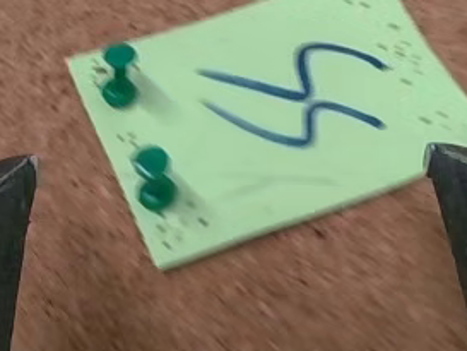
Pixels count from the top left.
How long is the green note @ x=289, y=105 at its longest point (cm)? A rough figure will do.
The estimated length of the green note @ x=289, y=105 is 8 cm.
From this vantage point, how far off is the green note @ x=289, y=105 (cm)? A rough figure will do.
The green note @ x=289, y=105 sits 14 cm from the camera.
